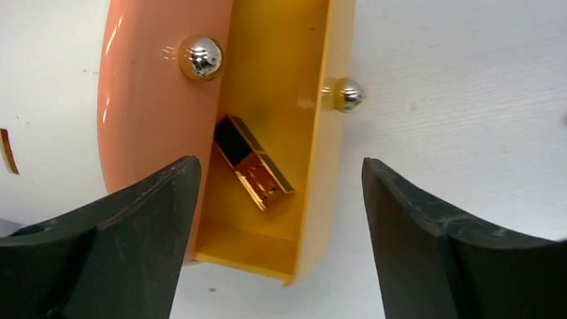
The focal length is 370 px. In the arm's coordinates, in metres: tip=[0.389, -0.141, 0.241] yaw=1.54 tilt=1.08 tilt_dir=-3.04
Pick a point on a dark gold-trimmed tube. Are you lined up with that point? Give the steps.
Dark gold-trimmed tube: pixel (253, 162)
Where the gripper would land if it went straight down: (305, 172)
Gap right in the picture ≈ -0.048 m
Gap up in the picture ≈ 0.010 m
Picture right, in the arm's axes = (cos(yaw), sin(yaw)) = (cos(1.54), sin(1.54)) = (0.031, 1.000)
Picture up, in the arm's axes = (-sin(yaw), cos(yaw)) = (-1.000, 0.031)
Move = gap right · picture right + gap up · picture up = -0.048 · (0.031, 1.000) + 0.010 · (-1.000, 0.031) = (-0.011, -0.048) m
Target = tip + move = (0.389, -0.141) + (-0.011, -0.048) = (0.378, -0.189) m
Distance to move = √((-0.011)² + (-0.048)²) = 0.049 m
Lined up (within 0.02 m)? 0.049 ≥ 0.02, so no
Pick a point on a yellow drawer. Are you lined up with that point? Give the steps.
Yellow drawer: pixel (282, 18)
Where the gripper would land if it went straight down: (305, 172)
Gap right in the picture ≈ -0.033 m
Gap up in the picture ≈ 0.125 m
Picture right, in the arm's axes = (cos(yaw), sin(yaw)) = (cos(1.54), sin(1.54)) = (0.031, 1.000)
Picture up, in the arm's axes = (-sin(yaw), cos(yaw)) = (-1.000, 0.031)
Move = gap right · picture right + gap up · picture up = -0.033 · (0.031, 1.000) + 0.125 · (-1.000, 0.031) = (-0.126, -0.029) m
Target = tip + move = (0.389, -0.141) + (-0.126, -0.029) = (0.263, -0.170) m
Distance to move = √((-0.126)² + (-0.029)²) = 0.129 m
Lined up (within 0.02 m)? 0.129 ≥ 0.02, so no
